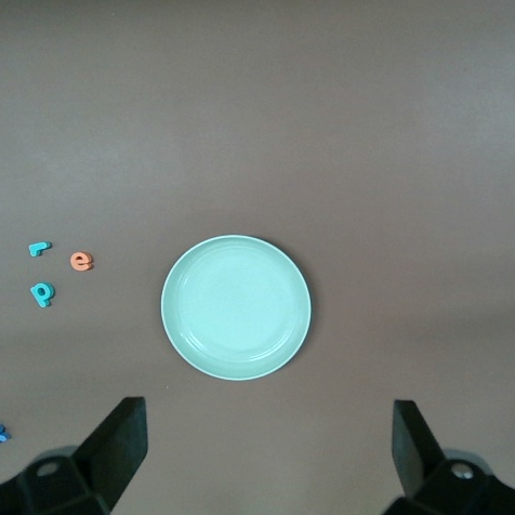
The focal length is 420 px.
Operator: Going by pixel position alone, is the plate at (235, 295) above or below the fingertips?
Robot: above
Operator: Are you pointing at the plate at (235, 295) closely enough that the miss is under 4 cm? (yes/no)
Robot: no
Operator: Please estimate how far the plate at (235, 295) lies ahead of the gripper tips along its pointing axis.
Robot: 16.1 in
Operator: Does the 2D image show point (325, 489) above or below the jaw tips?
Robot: below
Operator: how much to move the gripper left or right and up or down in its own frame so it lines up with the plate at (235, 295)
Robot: 3.0 in to the left and 1.6 in down
